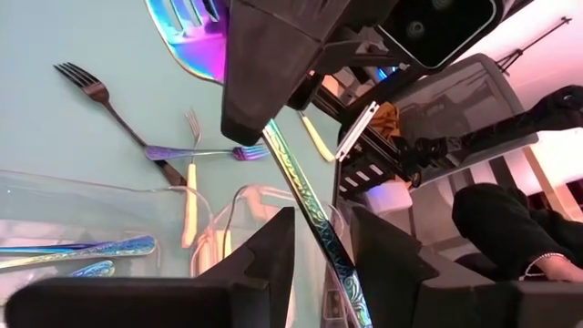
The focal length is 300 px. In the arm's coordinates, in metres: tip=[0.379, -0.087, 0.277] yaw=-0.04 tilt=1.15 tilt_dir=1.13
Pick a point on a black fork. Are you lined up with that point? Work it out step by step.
Black fork: at (100, 96)
Where the gripper would land if lowered straight down: (321, 218)
Gap right in the picture ~ -0.099 m
Gap up in the picture ~ 0.234 m
Picture right, in the arm's axes = (cos(yaw), sin(yaw)) = (cos(-0.04), sin(-0.04)) = (0.999, -0.040)
Picture up, in the arm's axes = (-sin(yaw), cos(yaw)) = (0.040, 0.999)
Move = gap right * picture right + gap up * picture up = -0.099 * (0.999, -0.040) + 0.234 * (0.040, 0.999) = (-0.090, 0.238) m
New position = tip + move = (0.379, -0.087) + (-0.090, 0.238) = (0.289, 0.151) m
Distance to move = sqrt((-0.090)**2 + 0.238**2) = 0.254 m
Lined up (within 0.02 m)? 0.254 >= 0.02, so no
